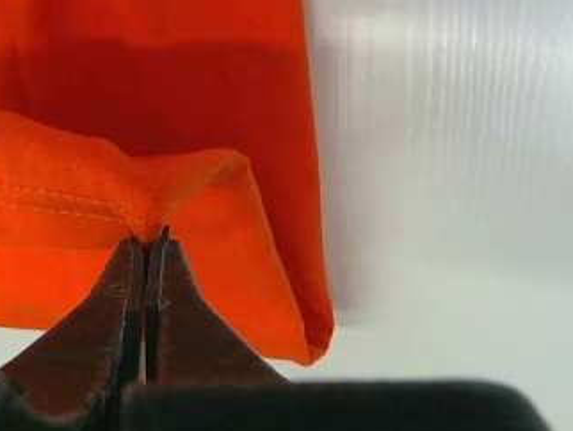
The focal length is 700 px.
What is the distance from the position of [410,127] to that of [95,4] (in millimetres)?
105

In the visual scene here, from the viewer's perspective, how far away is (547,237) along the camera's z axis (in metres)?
0.226

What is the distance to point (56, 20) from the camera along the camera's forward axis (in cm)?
21.7

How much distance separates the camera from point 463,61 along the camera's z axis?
0.663 ft

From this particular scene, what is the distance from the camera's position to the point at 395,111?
0.215m

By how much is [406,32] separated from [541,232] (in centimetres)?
7.5

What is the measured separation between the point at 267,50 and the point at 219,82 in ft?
0.062

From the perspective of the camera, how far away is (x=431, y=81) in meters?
0.207

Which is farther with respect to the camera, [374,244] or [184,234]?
[374,244]

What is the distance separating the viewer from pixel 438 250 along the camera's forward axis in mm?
238

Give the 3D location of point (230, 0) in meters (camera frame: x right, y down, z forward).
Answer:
(-0.016, -0.063, 0.203)

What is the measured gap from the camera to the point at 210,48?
8.32 inches

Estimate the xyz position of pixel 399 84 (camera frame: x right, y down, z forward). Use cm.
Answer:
(3.3, -3.9, 21.0)

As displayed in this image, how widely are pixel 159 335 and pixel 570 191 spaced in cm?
15.9

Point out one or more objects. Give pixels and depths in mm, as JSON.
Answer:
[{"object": "hem", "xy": [52, 196], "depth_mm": 153}]

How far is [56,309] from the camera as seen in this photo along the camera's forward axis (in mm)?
219

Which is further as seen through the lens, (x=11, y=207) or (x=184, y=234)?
(x=184, y=234)

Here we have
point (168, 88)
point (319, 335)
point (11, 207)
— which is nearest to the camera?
point (11, 207)
